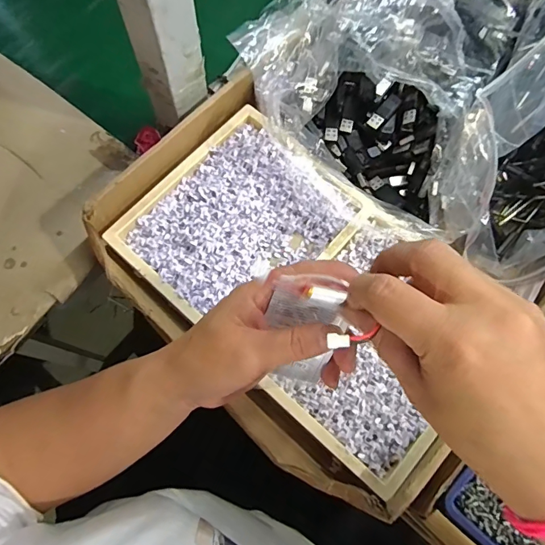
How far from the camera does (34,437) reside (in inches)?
11.04

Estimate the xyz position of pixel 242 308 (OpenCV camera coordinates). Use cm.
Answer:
(-1.8, 2.1, 25.4)

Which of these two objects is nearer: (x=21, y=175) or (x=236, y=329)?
(x=236, y=329)

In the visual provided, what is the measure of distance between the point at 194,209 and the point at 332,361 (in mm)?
197

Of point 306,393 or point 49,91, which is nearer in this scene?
point 306,393

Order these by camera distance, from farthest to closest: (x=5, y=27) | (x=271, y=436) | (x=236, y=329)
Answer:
(x=5, y=27) > (x=271, y=436) > (x=236, y=329)

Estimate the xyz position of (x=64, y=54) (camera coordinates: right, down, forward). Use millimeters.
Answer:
(-249, -260, 510)

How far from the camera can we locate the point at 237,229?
0.39 m

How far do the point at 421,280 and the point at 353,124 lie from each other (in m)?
0.29

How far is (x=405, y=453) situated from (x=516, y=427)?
7.63 inches

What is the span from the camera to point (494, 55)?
0.40 metres

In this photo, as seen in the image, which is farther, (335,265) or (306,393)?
(306,393)

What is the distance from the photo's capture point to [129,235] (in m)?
0.40

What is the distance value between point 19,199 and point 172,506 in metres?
0.33

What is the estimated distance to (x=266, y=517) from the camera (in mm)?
406

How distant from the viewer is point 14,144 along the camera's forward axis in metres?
0.45

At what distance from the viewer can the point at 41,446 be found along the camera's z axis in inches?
11.03

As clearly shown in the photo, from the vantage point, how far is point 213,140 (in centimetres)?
42.1

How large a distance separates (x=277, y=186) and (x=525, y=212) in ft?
0.79

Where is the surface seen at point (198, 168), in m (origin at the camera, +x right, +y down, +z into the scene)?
(-0.072, -0.101, 0.417)

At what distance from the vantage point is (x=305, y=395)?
362 mm

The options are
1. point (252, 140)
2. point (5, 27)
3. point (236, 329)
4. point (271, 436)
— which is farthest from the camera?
point (5, 27)

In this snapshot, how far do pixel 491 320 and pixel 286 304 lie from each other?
116 mm
